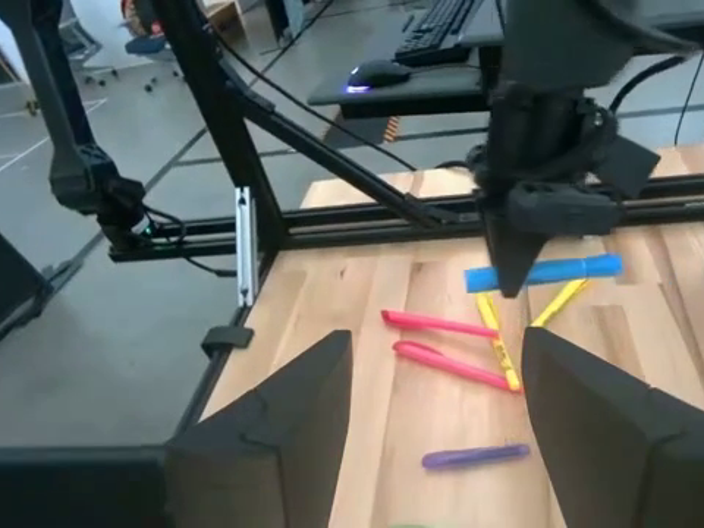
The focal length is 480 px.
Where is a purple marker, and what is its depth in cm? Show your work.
Position in the image: (481, 455)
Edges: (422, 462), (529, 452)
Apparent span = √((529 − 422)² + (462 − 452)²) = 107 px
Real span ≈ 8.9 cm
Depth = focal length × real span ÷ apparent span = 480 × 8.9 ÷ 107 = 39.9 cm
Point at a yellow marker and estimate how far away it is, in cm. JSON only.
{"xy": [484, 302], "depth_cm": 51.3}
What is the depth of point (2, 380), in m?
1.828
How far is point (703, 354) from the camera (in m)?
0.431
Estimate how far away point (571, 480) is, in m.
0.083
